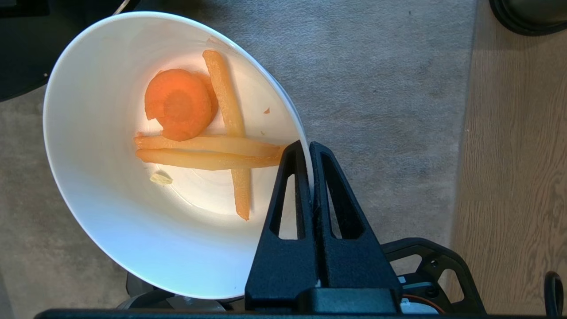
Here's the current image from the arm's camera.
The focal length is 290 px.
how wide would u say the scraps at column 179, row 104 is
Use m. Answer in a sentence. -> A gripper closing on the scraps at column 179, row 104 needs an opening of about 0.034 m.
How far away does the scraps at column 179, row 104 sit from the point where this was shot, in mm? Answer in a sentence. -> The range from the camera to the scraps at column 179, row 104 is 136 mm.
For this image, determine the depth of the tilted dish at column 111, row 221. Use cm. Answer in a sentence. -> The camera sees the tilted dish at column 111, row 221 at a depth of 13.8 cm.
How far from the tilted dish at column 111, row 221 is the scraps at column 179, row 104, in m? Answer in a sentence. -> Between the scraps at column 179, row 104 and the tilted dish at column 111, row 221, the distance is 0.067 m.
